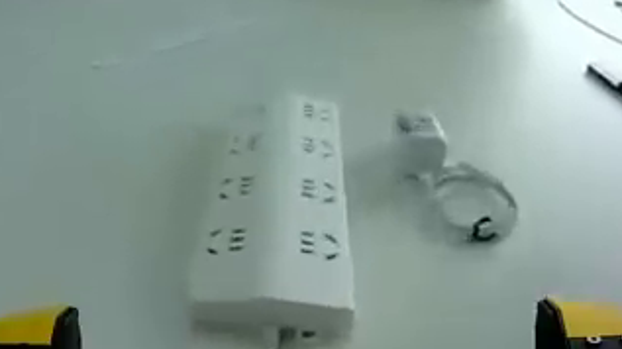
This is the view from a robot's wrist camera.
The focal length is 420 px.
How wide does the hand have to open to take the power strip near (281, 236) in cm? 9.1 centimetres.
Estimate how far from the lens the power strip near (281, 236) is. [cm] 22.6 centimetres.
